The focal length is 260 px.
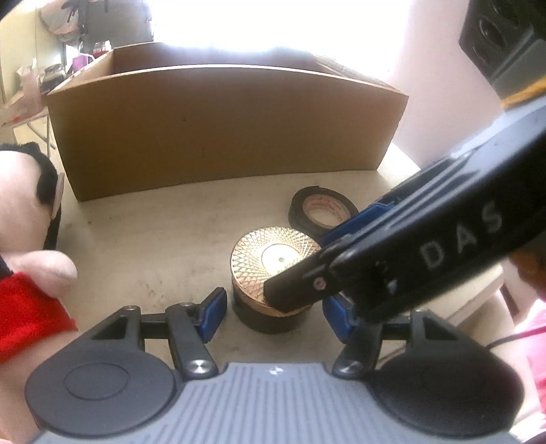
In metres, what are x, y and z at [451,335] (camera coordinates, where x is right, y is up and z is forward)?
(0.062, -0.037, 0.067)

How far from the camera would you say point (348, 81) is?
0.668ft

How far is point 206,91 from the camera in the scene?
6.60 inches

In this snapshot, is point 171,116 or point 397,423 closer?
point 397,423

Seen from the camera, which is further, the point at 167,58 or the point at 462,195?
the point at 167,58

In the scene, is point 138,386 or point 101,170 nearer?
point 138,386

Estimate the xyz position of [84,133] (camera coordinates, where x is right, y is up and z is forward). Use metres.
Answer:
(-0.150, 0.077, 0.141)

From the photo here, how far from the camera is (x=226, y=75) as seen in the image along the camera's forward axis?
0.540ft

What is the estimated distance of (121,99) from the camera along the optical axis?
0.141 meters

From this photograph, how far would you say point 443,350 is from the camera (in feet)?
0.193

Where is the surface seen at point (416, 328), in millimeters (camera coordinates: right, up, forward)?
(51, -35, 77)

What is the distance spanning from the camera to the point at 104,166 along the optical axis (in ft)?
0.557

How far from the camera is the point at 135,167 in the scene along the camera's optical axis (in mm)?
188

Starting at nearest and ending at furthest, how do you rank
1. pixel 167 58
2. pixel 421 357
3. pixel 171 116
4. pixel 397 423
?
pixel 397 423
pixel 421 357
pixel 171 116
pixel 167 58

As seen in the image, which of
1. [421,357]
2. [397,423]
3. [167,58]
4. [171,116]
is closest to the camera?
[397,423]

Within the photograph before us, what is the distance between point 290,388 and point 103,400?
0.158 ft

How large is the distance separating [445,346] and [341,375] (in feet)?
0.119

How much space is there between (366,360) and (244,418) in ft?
0.129

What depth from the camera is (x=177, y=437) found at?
3.5 centimetres

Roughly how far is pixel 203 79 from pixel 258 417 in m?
0.201

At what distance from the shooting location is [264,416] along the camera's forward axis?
44mm

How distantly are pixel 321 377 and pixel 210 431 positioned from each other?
33 mm

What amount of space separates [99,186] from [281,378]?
0.703ft
